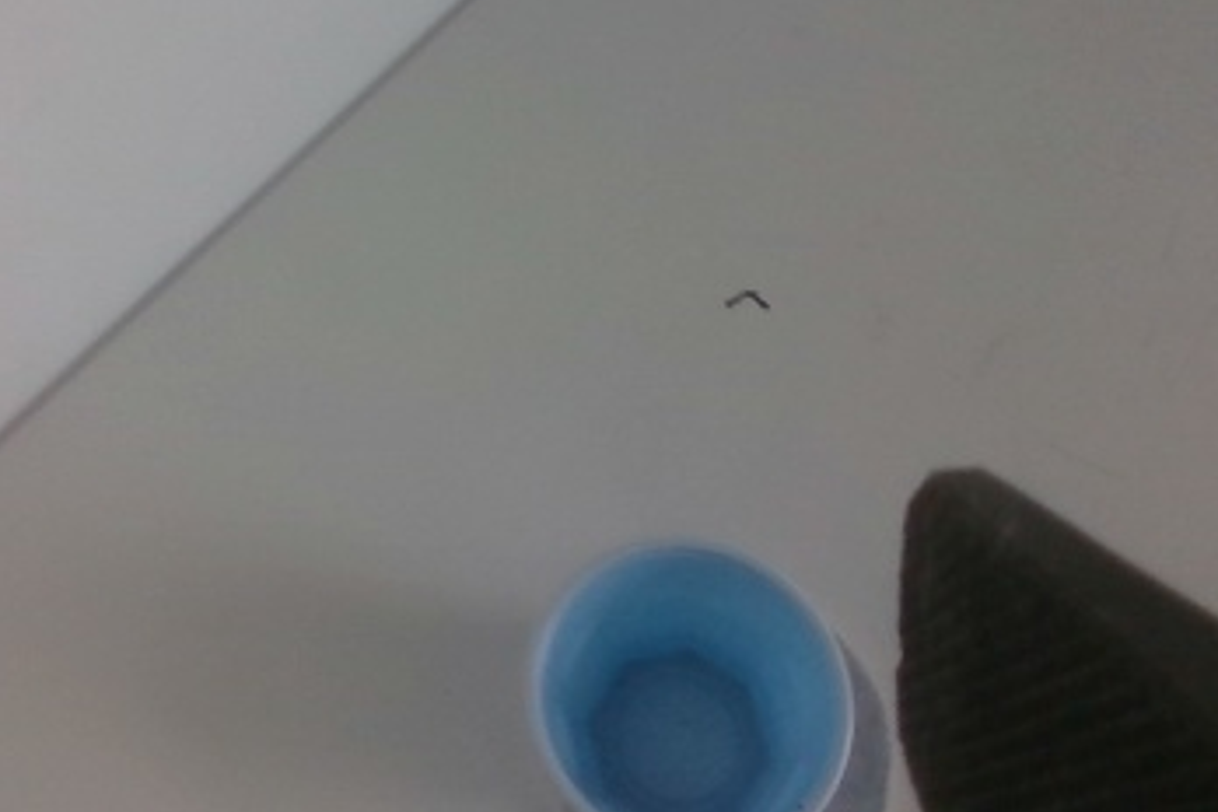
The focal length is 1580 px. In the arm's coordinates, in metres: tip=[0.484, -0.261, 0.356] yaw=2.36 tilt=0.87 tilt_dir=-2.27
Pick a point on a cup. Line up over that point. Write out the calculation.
Cup: pixel (684, 701)
Going straight down, the gripper lands: below the picture
Gap right in the picture ≈ 0.042 m
Gap up in the picture ≈ 0.059 m
Picture right, in the arm's axes = (cos(yaw), sin(yaw)) = (cos(2.36), sin(2.36)) = (-0.710, 0.704)
Picture up, in the arm's axes = (-sin(yaw), cos(yaw)) = (-0.704, -0.710)
Move = gap right × picture right + gap up × picture up = 0.042 × (-0.710, 0.704) + 0.059 × (-0.704, -0.710) = (-0.071, -0.012) m
Goal = tip + move = (0.484, -0.261) + (-0.071, -0.012) = (0.413, -0.273) m
Distance to move = √((-0.071)² + (-0.012)²) = 0.072 m
Lined up to begin with (within 0.02 m)? 0.072 ≥ 0.02, so no
